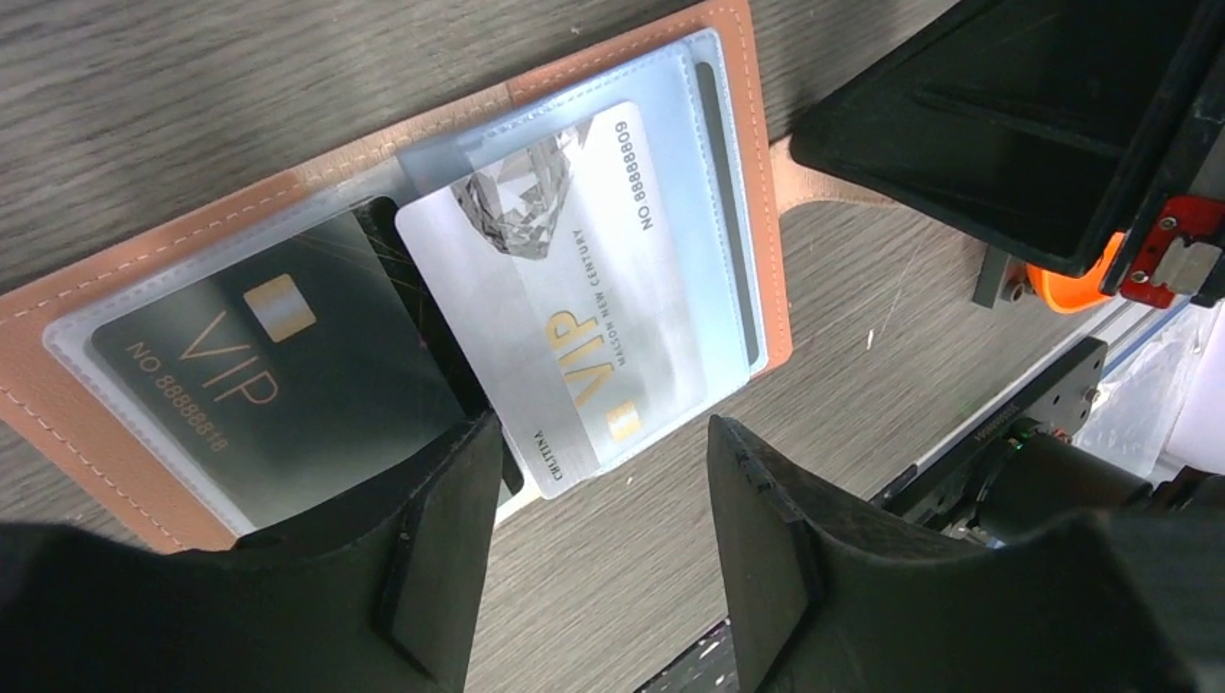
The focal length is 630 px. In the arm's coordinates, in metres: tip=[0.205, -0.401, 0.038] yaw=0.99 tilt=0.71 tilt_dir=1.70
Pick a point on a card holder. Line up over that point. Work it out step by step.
Card holder: pixel (72, 419)
Where the gripper would land: (576, 406)
Error right in the picture: about -0.095 m
Error up in the picture: about 0.024 m (measured in the arm's xy plane; from this camera angle, the point appears below the landing spot)
Picture right, in the arm's axes = (cos(yaw), sin(yaw)) = (cos(0.99), sin(0.99)) = (0.549, 0.836)
Picture up, in the arm's axes = (-sin(yaw), cos(yaw)) = (-0.836, 0.549)
Move = error right * picture right + error up * picture up = -0.095 * (0.549, 0.836) + 0.024 * (-0.836, 0.549) = (-0.072, -0.066) m
Target = tip + move = (0.205, -0.401) + (-0.072, -0.066) = (0.133, -0.467) m
Length of the move = sqrt((-0.072)^2 + (-0.066)^2) = 0.098 m
Lined up before the move (within 0.02 m)? 0.098 >= 0.02, so no
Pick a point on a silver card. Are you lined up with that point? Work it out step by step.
Silver card: pixel (578, 318)
Where the gripper would land: (576, 406)
Error right in the picture: about 0.001 m
Error up in the picture: about 0.024 m
Picture right, in the arm's axes = (cos(yaw), sin(yaw)) = (cos(0.99), sin(0.99)) = (0.549, 0.836)
Picture up, in the arm's axes = (-sin(yaw), cos(yaw)) = (-0.836, 0.549)
Move = error right * picture right + error up * picture up = 0.001 * (0.549, 0.836) + 0.024 * (-0.836, 0.549) = (-0.020, 0.014) m
Target = tip + move = (0.205, -0.401) + (-0.020, 0.014) = (0.185, -0.387) m
Length of the move = sqrt((-0.020)^2 + 0.014^2) = 0.024 m
Lined up (within 0.02 m)? 0.024 >= 0.02, so no
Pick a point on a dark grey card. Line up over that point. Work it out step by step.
Dark grey card: pixel (275, 376)
Where the gripper would land: (576, 406)
Error right in the picture: about -0.063 m
Error up in the picture: about 0.025 m
Picture right, in the arm's axes = (cos(yaw), sin(yaw)) = (cos(0.99), sin(0.99)) = (0.549, 0.836)
Picture up, in the arm's axes = (-sin(yaw), cos(yaw)) = (-0.836, 0.549)
Move = error right * picture right + error up * picture up = -0.063 * (0.549, 0.836) + 0.025 * (-0.836, 0.549) = (-0.055, -0.039) m
Target = tip + move = (0.205, -0.401) + (-0.055, -0.039) = (0.150, -0.440) m
Length of the move = sqrt((-0.055)^2 + (-0.039)^2) = 0.067 m
Lined up before the move (within 0.02 m)? 0.067 >= 0.02, so no
